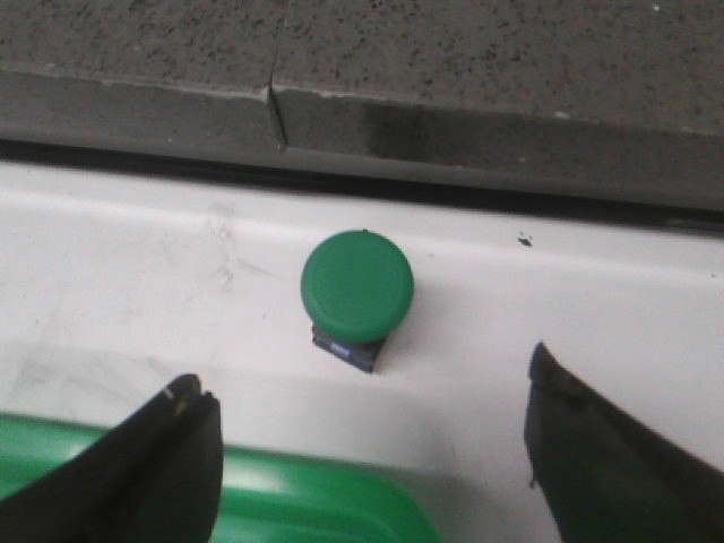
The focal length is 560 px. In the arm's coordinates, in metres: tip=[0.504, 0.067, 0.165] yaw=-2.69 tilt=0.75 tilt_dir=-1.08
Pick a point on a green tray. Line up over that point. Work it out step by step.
Green tray: at (279, 498)
Where the gripper would land: (384, 448)
Gap right in the image ≈ -0.039 m
Gap up in the image ≈ -0.018 m
Image right, in the arm's axes = (cos(yaw), sin(yaw)) = (cos(-2.69), sin(-2.69)) = (-0.900, -0.436)
Image up, in the arm's axes = (-sin(yaw), cos(yaw)) = (0.436, -0.900)
Move = gap right × image right + gap up × image up = -0.039 × (-0.900, -0.436) + (-0.018) × (0.436, -0.900) = (0.027, 0.033) m
Goal = tip + move = (0.504, 0.067) + (0.027, 0.033) = (0.531, 0.100) m
Length of the move = √(0.027² + 0.033²) = 0.043 m
Lined up already (within 0.02 m)? 0.043 ≥ 0.02, so no
